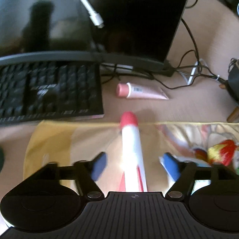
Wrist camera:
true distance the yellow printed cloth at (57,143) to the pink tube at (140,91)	19.1 cm
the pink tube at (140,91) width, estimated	3.0 cm
